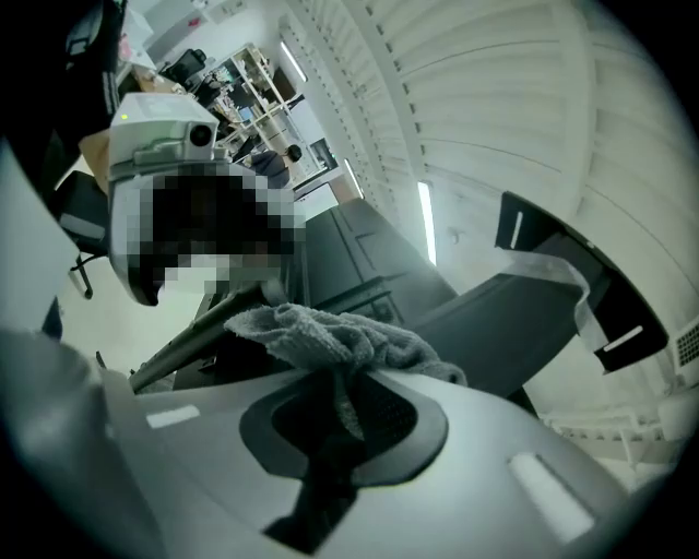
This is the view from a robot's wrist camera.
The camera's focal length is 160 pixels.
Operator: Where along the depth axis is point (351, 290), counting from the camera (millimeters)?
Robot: That's 238 millimeters.
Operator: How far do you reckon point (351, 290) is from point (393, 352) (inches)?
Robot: I'd say 5.6 inches.
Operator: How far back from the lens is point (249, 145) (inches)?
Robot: Looks like 88.4 inches.
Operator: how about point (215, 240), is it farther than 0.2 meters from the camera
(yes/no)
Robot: no
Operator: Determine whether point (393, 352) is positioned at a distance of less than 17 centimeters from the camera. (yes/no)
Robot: yes
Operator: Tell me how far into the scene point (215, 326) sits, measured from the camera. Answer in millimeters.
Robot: Close to 162 millimeters.
